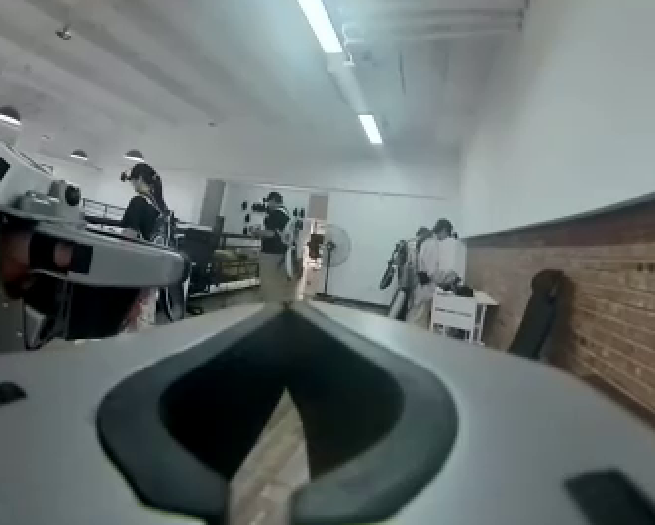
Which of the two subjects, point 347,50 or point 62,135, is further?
point 62,135

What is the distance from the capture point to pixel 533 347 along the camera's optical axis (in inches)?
58.00

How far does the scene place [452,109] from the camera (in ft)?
11.854

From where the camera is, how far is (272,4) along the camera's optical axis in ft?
6.835

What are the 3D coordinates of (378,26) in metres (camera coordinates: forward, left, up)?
(1.710, -0.435, 1.644)

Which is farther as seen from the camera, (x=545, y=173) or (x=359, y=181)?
(x=359, y=181)

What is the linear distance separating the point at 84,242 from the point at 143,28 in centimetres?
417.7

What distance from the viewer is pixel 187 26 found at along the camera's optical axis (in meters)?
2.486

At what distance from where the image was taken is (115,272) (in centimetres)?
17.1

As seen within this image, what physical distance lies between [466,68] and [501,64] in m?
0.616

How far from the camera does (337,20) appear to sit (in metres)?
1.832

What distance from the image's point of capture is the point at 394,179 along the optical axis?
16.991 feet

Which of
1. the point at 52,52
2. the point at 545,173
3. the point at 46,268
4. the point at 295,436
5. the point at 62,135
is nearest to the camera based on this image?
the point at 46,268

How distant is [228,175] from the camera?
17.197 ft

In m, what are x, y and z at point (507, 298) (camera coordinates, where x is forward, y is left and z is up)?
(2.618, -1.585, -0.386)

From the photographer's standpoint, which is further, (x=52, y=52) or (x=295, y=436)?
(x=52, y=52)

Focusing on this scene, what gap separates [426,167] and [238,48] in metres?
3.722

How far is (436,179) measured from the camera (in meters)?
5.082

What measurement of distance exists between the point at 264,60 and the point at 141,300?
12.864ft

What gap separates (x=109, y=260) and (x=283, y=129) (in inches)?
227.41

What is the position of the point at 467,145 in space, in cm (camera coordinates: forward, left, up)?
(417.8, -219.2, 163.9)

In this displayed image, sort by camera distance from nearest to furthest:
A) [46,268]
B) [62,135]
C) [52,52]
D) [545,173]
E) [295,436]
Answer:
[46,268] < [545,173] < [295,436] < [52,52] < [62,135]

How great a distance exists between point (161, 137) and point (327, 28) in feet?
16.064
